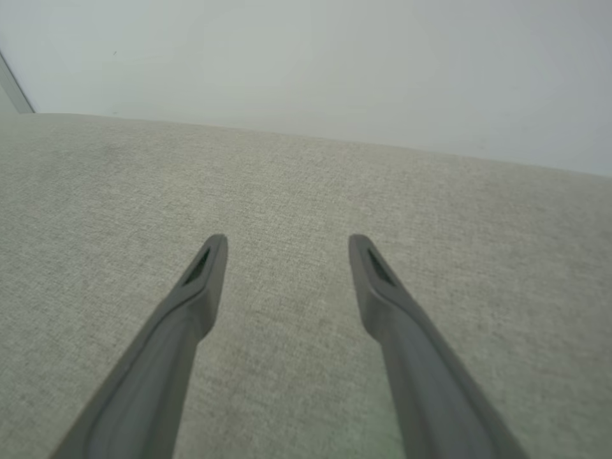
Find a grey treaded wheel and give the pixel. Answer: not in frame
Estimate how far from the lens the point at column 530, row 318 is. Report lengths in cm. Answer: 13.0
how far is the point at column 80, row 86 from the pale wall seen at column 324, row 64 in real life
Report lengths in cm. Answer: 50.2
